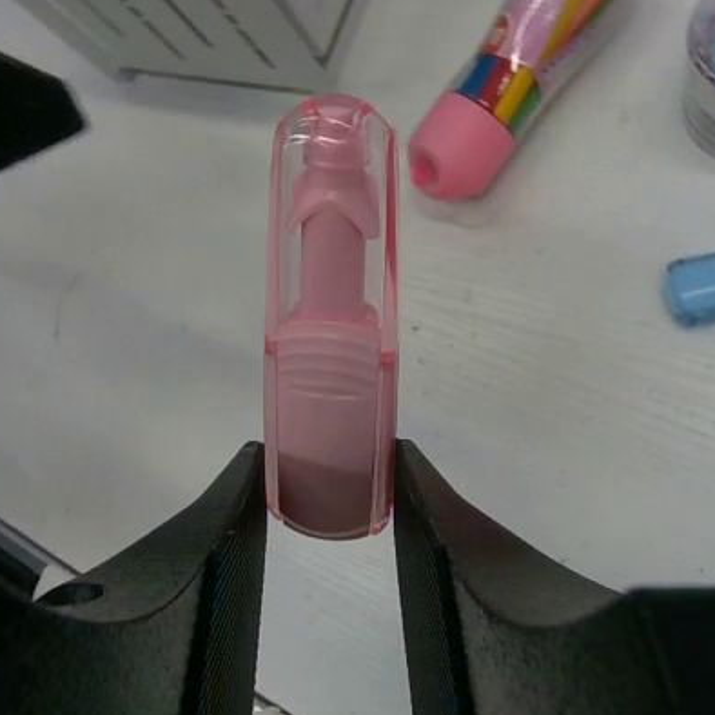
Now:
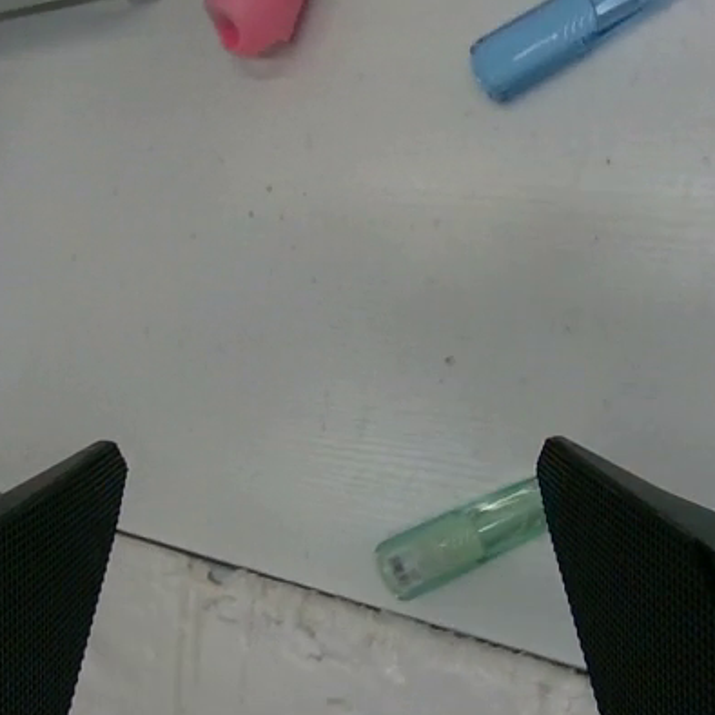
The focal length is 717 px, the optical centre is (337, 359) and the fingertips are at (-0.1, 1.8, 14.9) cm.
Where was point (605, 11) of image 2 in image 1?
out of view
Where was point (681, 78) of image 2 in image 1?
out of view
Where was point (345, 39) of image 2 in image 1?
[534, 209]
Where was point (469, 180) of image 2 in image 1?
[629, 388]
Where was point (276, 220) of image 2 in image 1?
[414, 361]
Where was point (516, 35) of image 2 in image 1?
out of view
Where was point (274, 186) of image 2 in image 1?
[422, 327]
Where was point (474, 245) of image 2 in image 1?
[618, 454]
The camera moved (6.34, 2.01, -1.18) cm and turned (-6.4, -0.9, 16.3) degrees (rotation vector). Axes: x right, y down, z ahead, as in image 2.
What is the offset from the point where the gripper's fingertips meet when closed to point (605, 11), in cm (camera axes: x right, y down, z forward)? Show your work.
In image 1: out of view, so can't triangulate
Estimated depth ~ 26.3 cm
Right of the camera ~ 10.0 cm
Down from the camera ~ -12.9 cm
Offset = (right, down, depth) - fingertips = (10.0, -12.9, 26.3) - (-0.1, 1.8, 14.9) = (10.1, -14.7, 11.4) cm
Between the fingers? no
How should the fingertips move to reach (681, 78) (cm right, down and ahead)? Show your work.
In image 1: out of view, so can't triangulate
Estimated depth ~ 26.2 cm
Right of the camera ~ 12.7 cm
Down from the camera ~ -10.4 cm
Offset = (right, down, depth) - fingertips = (12.7, -10.4, 26.2) - (-0.1, 1.8, 14.9) = (12.8, -12.2, 11.3) cm
Between the fingers? no
